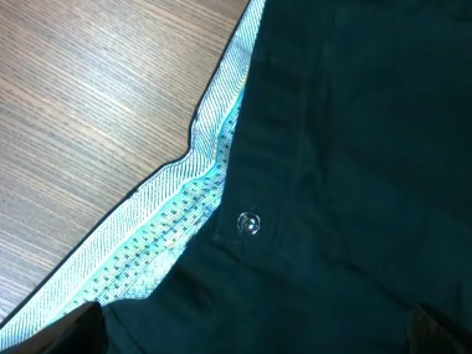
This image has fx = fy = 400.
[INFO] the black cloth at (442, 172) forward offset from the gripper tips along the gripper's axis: 8 inches
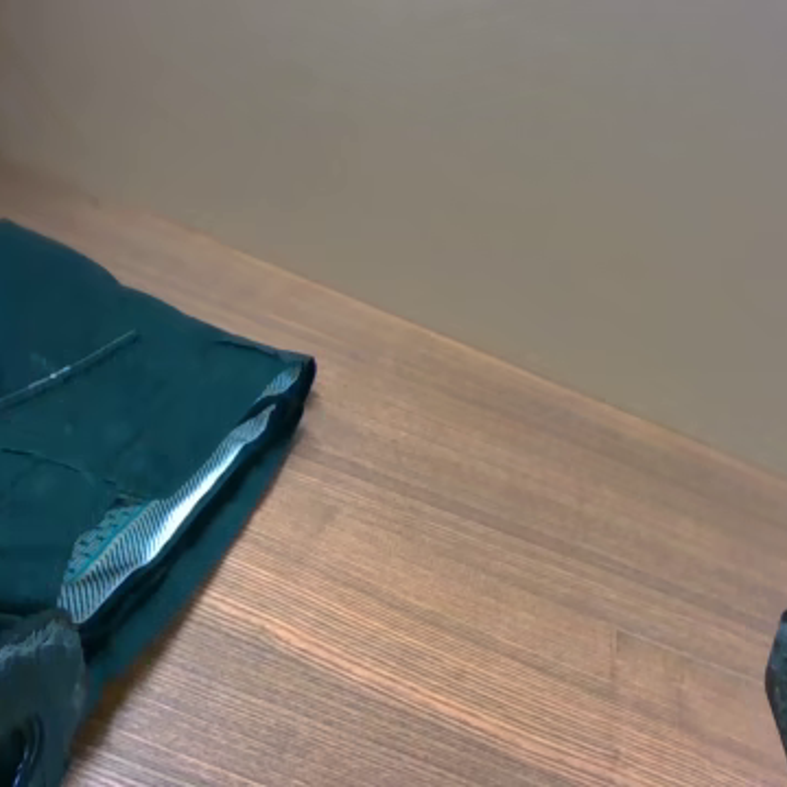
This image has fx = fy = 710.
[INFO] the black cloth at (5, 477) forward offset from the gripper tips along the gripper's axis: 6 inches
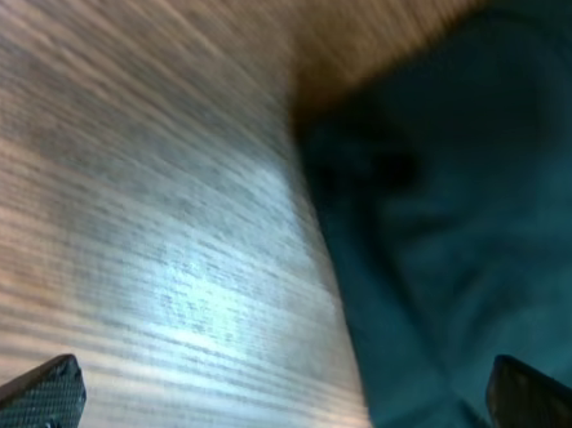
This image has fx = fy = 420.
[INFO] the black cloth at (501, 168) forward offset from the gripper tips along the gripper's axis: 2 inches
